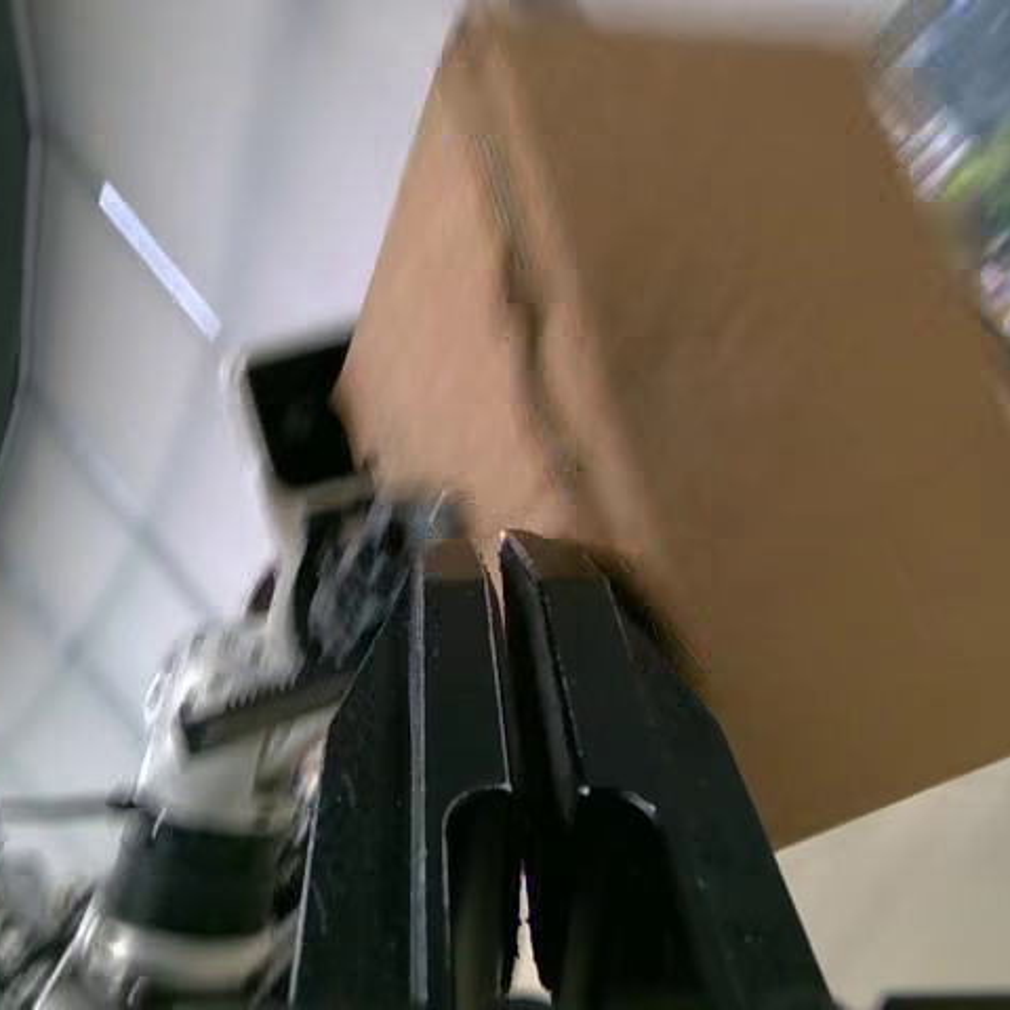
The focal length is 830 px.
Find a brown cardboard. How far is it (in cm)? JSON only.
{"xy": [668, 325], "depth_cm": 9.5}
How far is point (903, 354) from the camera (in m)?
0.102
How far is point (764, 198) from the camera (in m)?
0.100
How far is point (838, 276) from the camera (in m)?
0.101
